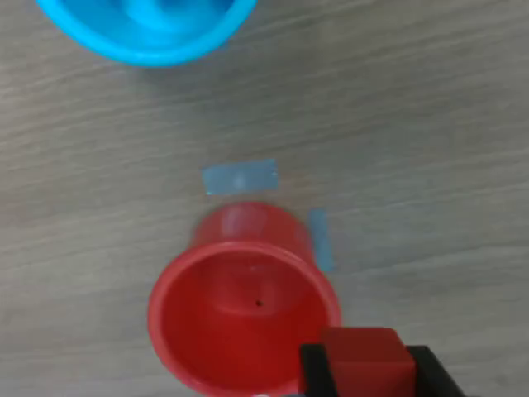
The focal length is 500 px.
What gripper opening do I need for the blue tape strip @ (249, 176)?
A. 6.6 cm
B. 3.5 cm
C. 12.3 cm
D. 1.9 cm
D. 1.9 cm
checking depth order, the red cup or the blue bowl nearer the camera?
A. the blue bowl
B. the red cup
A. the blue bowl
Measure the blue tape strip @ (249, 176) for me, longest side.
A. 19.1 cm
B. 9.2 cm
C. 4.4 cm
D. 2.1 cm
C. 4.4 cm
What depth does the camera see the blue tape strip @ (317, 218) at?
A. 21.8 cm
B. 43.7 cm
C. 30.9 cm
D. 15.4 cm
C. 30.9 cm
